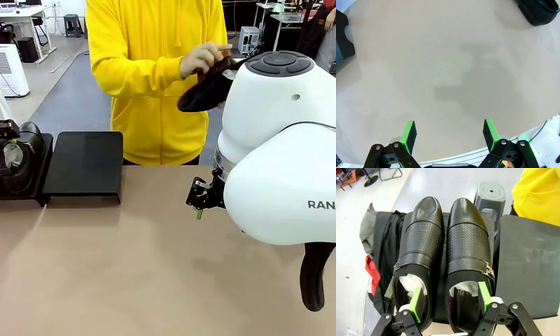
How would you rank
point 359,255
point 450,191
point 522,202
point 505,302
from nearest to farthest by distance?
point 505,302 < point 522,202 < point 359,255 < point 450,191

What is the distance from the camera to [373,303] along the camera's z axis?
70.6 centimetres

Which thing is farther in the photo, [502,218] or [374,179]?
[374,179]

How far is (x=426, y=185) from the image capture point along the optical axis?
5.729 ft

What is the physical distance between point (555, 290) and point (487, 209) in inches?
40.44

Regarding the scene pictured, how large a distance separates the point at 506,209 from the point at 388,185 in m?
1.970

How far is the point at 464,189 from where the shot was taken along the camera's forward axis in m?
1.640

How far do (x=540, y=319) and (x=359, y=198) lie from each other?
285.4 centimetres

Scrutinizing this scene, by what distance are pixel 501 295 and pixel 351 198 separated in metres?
2.951

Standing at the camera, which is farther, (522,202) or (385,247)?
(385,247)

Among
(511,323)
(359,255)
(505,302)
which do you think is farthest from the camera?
(359,255)

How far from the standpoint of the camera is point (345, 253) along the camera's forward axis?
1447mm

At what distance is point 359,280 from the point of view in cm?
129.0

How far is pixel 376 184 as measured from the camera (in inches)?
75.62

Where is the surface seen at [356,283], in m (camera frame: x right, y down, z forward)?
(-1.173, 0.369, 1.284)

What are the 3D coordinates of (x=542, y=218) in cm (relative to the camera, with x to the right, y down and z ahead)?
(37.6, -14.3, 39.9)

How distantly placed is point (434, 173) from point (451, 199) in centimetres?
74.0

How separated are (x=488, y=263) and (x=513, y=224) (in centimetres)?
13.9

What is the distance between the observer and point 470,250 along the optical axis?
0.197 metres

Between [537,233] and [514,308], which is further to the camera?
[537,233]

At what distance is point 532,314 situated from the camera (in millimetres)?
242

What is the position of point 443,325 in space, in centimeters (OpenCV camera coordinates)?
(-1.4, 19.8, 31.0)

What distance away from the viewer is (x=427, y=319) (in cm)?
18.2
